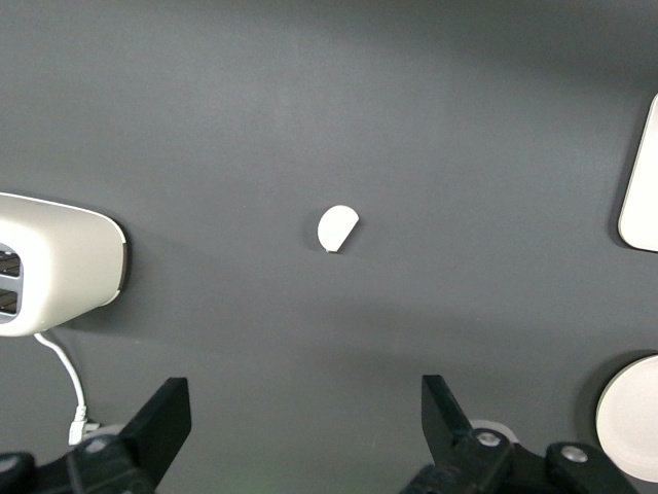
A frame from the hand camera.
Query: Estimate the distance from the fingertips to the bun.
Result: Around 37.7 cm.
